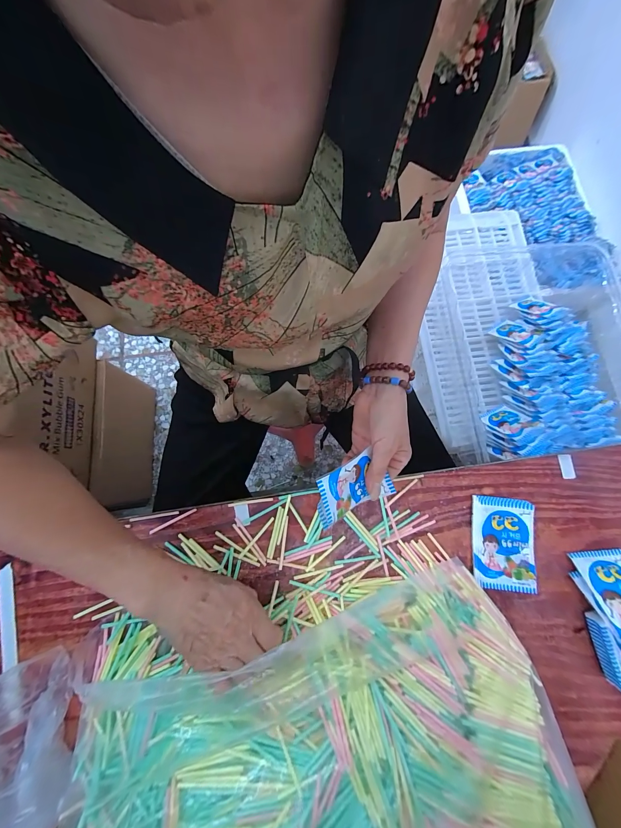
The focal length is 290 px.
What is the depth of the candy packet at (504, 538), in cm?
37.1
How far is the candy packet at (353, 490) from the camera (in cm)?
31.9
